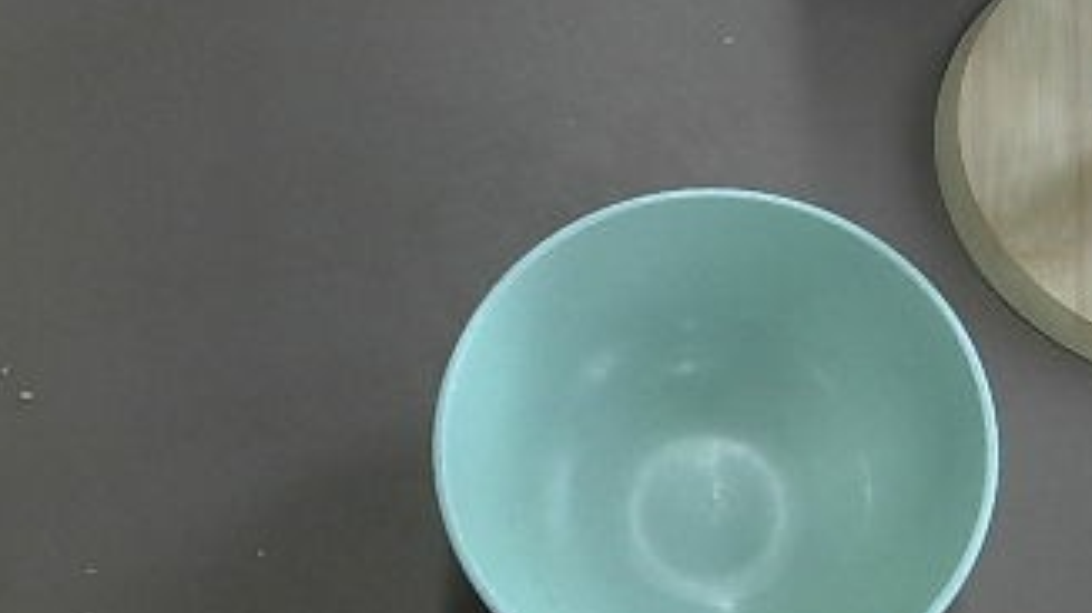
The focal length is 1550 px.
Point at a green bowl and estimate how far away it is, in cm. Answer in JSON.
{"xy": [718, 433], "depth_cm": 41.3}
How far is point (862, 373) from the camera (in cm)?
39.9
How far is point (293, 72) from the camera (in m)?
0.46
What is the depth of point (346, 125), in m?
0.46
